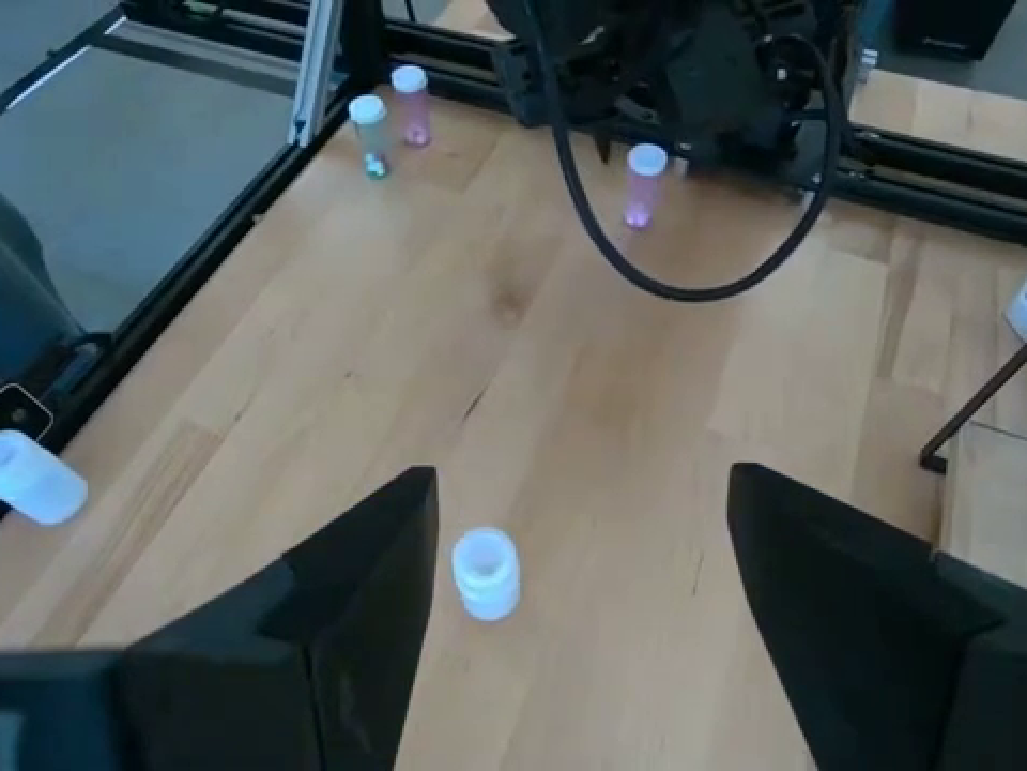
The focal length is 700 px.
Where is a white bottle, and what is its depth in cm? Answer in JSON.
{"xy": [16, 470], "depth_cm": 37.4}
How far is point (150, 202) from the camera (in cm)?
179.9
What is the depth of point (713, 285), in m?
0.513
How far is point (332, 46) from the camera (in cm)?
59.2
